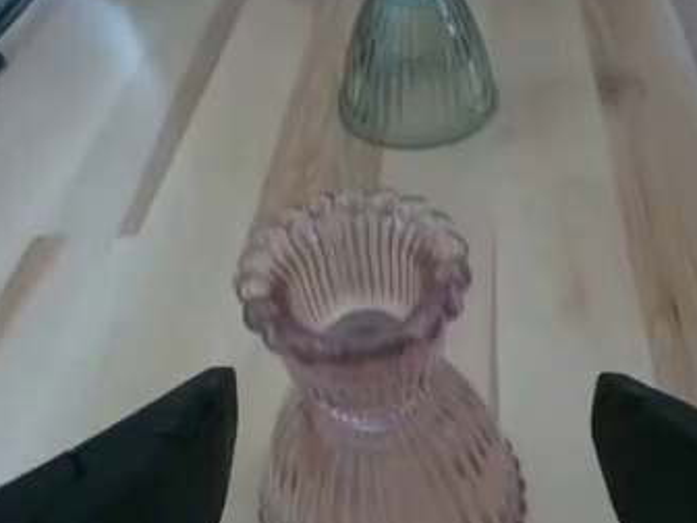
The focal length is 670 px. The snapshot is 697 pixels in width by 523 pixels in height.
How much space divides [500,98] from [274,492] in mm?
198

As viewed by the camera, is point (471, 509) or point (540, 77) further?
point (540, 77)

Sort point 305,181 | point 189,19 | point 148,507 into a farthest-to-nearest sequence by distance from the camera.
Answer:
point 189,19 → point 305,181 → point 148,507

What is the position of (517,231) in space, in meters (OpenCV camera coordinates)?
(0.059, -0.010, 0.233)

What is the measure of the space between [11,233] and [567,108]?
23.0 centimetres

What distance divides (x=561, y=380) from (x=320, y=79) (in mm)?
188

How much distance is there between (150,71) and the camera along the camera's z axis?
34.0 cm

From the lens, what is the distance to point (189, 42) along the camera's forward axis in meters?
0.35

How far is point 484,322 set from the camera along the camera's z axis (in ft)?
0.68

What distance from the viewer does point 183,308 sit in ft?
0.75

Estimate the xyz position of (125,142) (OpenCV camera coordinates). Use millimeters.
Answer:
(-99, -52, 299)

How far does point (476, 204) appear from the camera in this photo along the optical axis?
24.5cm

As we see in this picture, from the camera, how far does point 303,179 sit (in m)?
0.27

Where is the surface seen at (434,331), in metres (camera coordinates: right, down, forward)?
(0.013, 0.011, 0.104)

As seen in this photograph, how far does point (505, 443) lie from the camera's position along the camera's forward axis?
0.550 ft

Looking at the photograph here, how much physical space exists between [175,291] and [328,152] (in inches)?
3.44

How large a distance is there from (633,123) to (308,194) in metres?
0.13

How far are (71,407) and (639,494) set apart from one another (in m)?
0.17

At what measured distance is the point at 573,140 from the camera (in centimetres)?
26.4

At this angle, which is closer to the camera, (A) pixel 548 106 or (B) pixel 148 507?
(B) pixel 148 507

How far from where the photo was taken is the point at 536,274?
8.62 inches

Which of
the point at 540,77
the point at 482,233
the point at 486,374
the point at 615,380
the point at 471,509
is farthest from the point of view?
the point at 540,77

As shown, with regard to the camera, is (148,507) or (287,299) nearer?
(148,507)
